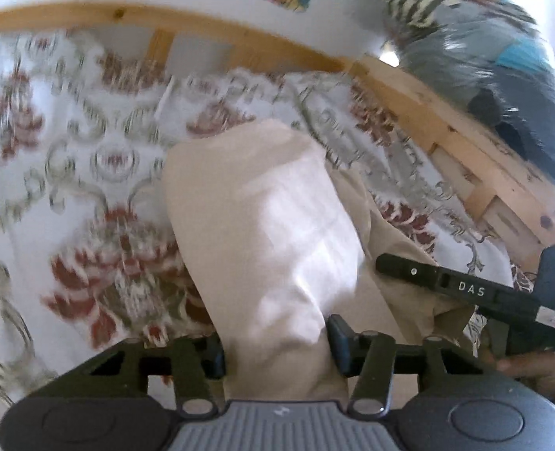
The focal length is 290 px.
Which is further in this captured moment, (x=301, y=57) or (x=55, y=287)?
(x=301, y=57)

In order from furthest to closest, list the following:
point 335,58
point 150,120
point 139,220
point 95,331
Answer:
point 335,58, point 150,120, point 139,220, point 95,331

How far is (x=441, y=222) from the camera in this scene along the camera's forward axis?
1.477ft

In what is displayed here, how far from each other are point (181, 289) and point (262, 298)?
0.418ft

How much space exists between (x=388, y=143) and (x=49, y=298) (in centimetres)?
65.9

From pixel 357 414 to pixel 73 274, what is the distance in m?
0.22

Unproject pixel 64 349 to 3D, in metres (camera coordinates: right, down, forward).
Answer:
(-0.136, 0.074, 0.136)

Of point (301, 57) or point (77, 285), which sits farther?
point (301, 57)

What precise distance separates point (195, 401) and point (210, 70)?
2.187 feet

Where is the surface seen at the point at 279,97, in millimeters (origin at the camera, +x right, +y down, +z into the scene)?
(4, -258, 547)

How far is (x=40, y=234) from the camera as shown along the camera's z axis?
18.5 cm

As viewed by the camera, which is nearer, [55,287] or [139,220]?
[55,287]

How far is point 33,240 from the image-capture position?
0.578 feet

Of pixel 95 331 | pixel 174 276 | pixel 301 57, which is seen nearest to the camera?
pixel 95 331

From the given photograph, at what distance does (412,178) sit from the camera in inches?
23.21

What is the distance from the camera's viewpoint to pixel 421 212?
450 mm

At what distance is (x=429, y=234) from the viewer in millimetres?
422

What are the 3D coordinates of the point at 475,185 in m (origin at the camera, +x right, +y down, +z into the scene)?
(0.433, -0.099, 0.533)

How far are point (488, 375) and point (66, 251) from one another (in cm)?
27.1

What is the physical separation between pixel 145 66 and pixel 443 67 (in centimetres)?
62.1

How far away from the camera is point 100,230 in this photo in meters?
0.24

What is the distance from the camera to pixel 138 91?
17.25 inches

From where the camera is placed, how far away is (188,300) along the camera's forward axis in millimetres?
226
